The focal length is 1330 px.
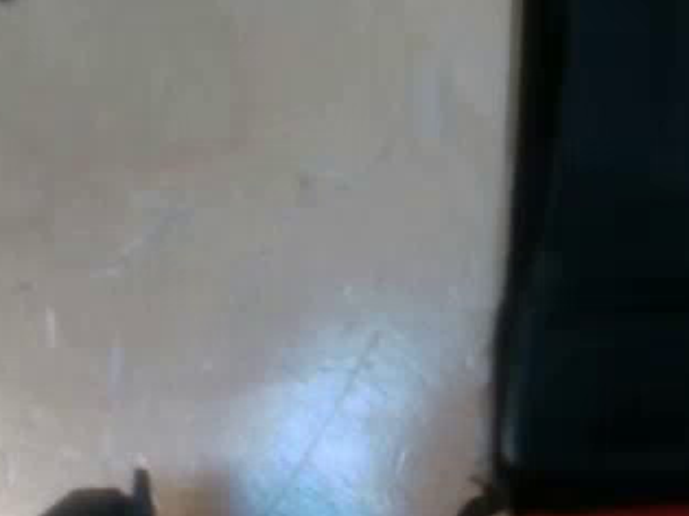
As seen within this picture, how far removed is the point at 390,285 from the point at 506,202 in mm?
15

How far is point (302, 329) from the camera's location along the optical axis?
0.452ft

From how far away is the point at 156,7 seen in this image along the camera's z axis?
0.471ft

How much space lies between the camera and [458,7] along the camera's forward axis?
0.462 feet

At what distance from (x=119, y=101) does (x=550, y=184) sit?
53 millimetres

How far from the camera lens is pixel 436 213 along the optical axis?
13.8 cm

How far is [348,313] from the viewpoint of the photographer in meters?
0.138

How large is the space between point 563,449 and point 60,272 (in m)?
0.060

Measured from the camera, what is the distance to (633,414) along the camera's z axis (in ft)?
0.343

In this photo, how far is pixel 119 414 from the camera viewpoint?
13.8 centimetres

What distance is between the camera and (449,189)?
5.44 inches

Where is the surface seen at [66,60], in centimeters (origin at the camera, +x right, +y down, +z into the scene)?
(-2.8, -2.0, 14.4)

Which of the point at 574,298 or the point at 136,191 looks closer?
the point at 574,298

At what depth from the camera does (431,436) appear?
0.135 m

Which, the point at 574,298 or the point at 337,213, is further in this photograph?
the point at 337,213

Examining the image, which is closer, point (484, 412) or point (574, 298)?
point (574, 298)

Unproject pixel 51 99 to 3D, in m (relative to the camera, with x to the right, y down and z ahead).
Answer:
(-0.030, -0.016, 0.143)

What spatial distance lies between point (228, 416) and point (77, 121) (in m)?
0.034

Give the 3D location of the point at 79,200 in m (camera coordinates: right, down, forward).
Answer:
(-0.027, -0.006, 0.142)

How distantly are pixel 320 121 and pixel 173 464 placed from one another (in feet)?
0.125

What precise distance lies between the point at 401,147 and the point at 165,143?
0.080 ft
